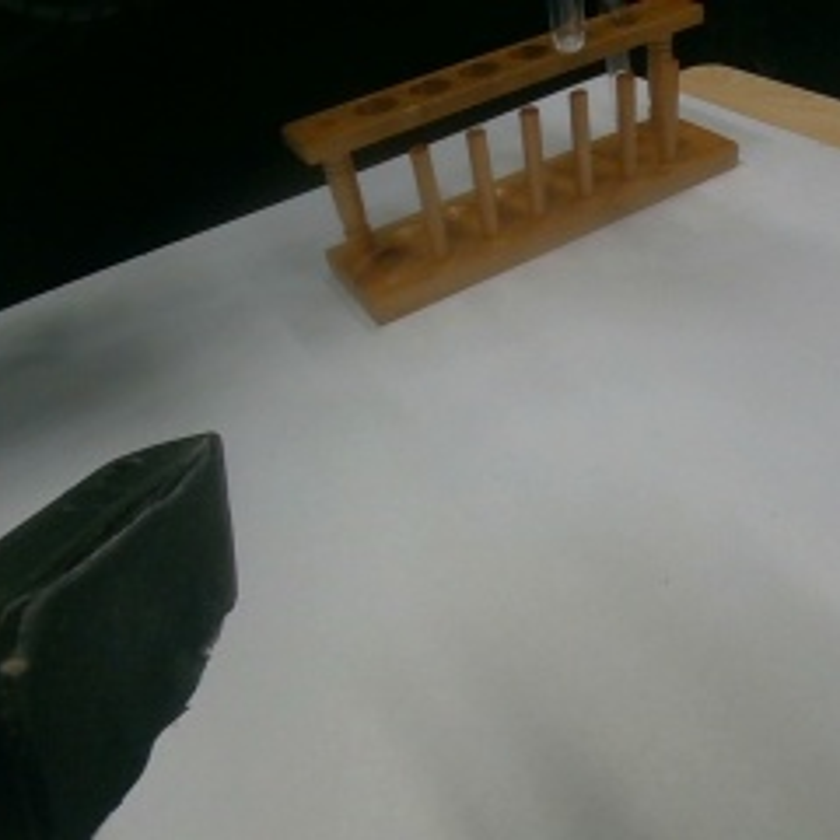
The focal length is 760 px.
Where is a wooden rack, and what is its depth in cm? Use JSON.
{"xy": [404, 264], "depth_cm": 39.8}
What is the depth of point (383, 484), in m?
0.30
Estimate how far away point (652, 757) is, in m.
0.21
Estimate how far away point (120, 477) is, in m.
0.08
